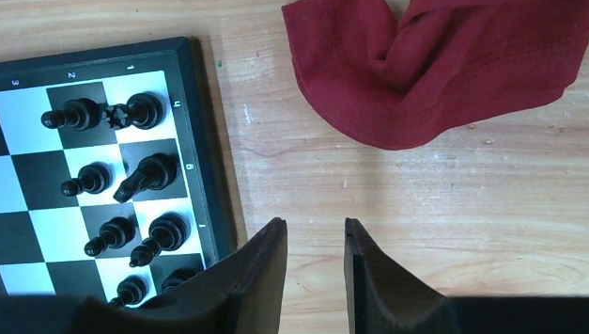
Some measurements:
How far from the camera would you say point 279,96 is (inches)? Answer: 8.3in.
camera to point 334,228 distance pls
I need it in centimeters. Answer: 22.3cm.
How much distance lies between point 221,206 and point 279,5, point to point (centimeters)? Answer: 10.6cm.
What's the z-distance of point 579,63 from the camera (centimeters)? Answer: 16.7cm.
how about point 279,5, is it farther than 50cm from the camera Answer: No.
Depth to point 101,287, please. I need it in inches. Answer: 9.4in.
